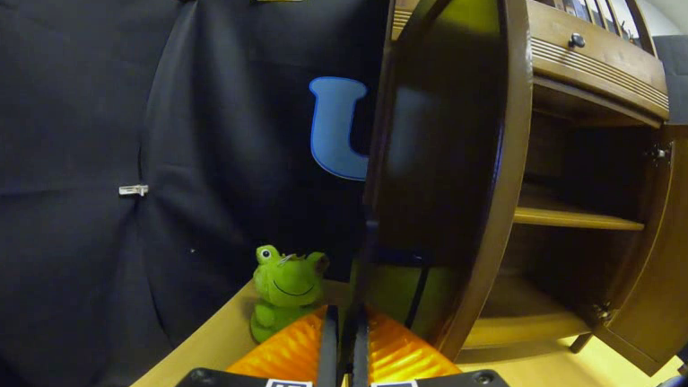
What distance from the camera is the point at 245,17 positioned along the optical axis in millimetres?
702

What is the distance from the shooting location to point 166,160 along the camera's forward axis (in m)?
0.758

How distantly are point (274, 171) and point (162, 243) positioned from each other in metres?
0.485

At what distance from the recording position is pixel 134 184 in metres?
0.685

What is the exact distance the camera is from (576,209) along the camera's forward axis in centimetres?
43.8

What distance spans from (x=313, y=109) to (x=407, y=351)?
76.7 cm

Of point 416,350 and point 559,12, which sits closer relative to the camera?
point 416,350

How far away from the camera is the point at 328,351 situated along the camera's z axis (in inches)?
3.62

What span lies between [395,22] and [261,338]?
0.658 m

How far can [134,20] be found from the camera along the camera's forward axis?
0.473 m

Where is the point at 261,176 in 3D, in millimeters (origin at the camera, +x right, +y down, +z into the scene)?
(-244, -55, 822)

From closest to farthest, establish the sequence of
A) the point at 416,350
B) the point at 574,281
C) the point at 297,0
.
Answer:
1. the point at 416,350
2. the point at 574,281
3. the point at 297,0

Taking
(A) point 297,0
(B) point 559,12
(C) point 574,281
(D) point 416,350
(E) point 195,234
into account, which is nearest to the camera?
(D) point 416,350

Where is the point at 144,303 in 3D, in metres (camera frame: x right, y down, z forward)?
(-0.685, 0.447, 0.751)

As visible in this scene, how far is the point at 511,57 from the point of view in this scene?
7.8 centimetres

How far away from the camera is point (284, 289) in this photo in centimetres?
50.0

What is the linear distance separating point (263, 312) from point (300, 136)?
0.537 metres

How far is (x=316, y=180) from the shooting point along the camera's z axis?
82.1 centimetres

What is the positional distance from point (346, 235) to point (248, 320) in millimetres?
417

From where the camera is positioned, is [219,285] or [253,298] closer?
[253,298]

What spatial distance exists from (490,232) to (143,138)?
89.8 cm

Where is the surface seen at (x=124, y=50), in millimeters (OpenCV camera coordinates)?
(-584, -406, 494)

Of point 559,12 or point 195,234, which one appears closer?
point 559,12
